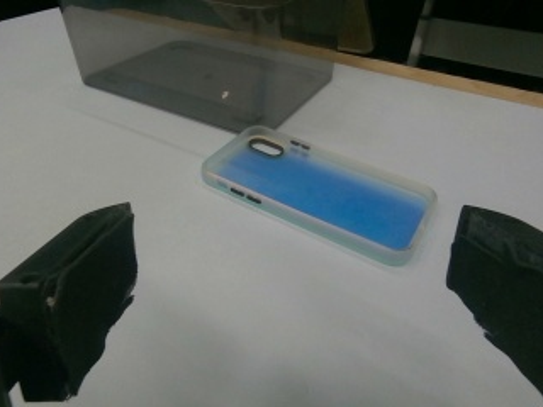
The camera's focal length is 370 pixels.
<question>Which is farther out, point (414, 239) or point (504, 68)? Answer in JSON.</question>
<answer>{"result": "point (504, 68)"}</answer>
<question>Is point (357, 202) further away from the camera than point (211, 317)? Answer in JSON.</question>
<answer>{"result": true}</answer>
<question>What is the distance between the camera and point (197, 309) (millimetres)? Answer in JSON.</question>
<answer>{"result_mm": 179}</answer>
